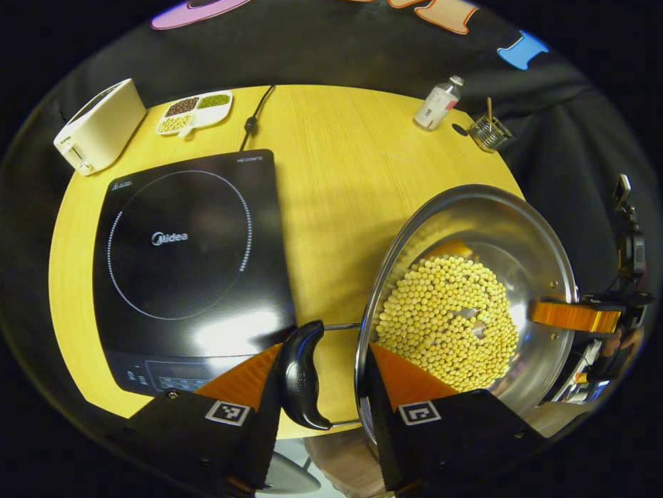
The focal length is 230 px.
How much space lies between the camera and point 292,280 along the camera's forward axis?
0.892 ft

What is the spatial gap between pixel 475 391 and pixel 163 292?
277mm

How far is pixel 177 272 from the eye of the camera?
204 millimetres

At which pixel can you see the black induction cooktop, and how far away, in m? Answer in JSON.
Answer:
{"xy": [182, 256], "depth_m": 0.211}

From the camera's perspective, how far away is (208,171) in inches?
9.77

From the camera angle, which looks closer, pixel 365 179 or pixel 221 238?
pixel 221 238

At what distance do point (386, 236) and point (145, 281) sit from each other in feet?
1.048

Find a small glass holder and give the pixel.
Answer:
[490,131]

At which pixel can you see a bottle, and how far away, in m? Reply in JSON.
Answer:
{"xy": [437, 104], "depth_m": 0.344}

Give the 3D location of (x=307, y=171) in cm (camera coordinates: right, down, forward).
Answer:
(-3.5, -13.3, 32.6)

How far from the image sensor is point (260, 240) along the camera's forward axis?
0.238 meters

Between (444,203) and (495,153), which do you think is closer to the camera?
(444,203)

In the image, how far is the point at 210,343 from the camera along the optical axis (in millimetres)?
191

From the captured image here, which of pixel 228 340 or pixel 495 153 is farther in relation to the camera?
pixel 495 153

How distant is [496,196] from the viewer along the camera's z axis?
6.39 inches

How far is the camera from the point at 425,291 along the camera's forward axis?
0.194m

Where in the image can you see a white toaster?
(101,126)

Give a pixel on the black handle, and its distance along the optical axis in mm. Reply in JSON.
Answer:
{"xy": [300, 374], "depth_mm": 105}

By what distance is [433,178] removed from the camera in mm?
382

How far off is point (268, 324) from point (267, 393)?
0.436 ft

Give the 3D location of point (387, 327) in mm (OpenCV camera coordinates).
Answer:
(47, 75, 178)

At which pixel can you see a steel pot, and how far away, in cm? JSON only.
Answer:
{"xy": [511, 228], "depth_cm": 18.6}

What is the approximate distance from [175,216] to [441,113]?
0.529m
